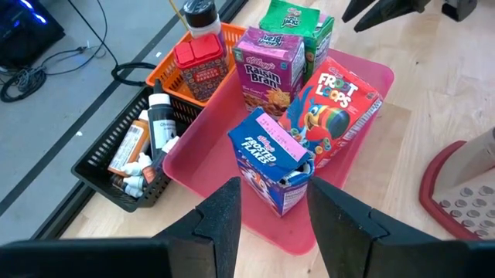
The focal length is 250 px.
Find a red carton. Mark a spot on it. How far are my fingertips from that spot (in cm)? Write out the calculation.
Where the fingertips would meet: at (272, 185), depth ≈ 11.0 cm
Red carton: at (333, 108), depth ≈ 27.4 cm
Forward = object depth − fingertip depth = 27.4 − 11.0 = 16.4 cm
Right of the fingertips ≈ 8.2 cm
Down from the fingertips ≈ -5.5 cm
Straight-line distance = √(forward² + right² + down²) = √(16.4² + 8.2² + (-5.5)²) = 19.1 cm
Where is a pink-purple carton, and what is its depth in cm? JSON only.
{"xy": [266, 66], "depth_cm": 27.7}
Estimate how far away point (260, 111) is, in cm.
23.2
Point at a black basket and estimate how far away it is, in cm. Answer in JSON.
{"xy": [116, 167], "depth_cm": 32.4}
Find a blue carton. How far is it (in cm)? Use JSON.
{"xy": [275, 157], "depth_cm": 21.4}
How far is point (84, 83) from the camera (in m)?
1.653
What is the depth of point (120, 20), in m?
1.938
